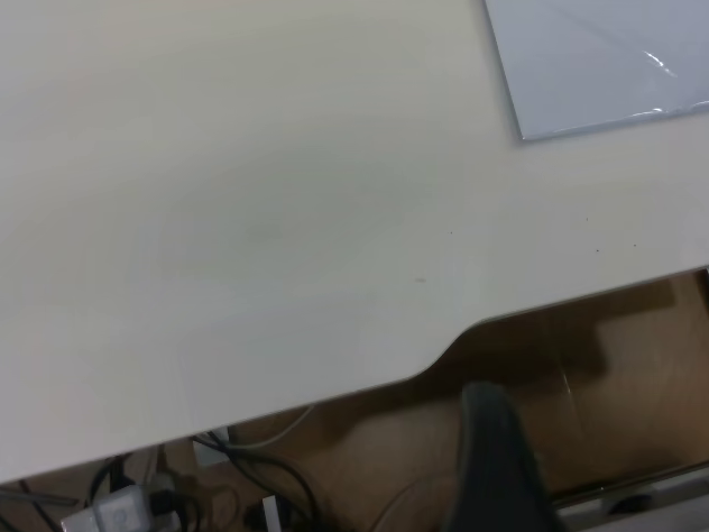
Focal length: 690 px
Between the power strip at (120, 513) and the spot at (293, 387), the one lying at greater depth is the power strip at (120, 513).
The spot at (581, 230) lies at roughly 465 millimeters from the camera.
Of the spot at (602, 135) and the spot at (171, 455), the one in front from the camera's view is the spot at (602, 135).
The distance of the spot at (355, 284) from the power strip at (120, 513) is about 759 millimeters.
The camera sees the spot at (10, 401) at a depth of 436 millimeters.
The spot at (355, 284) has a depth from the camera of 455 millimeters.
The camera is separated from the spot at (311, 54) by 496 millimeters.
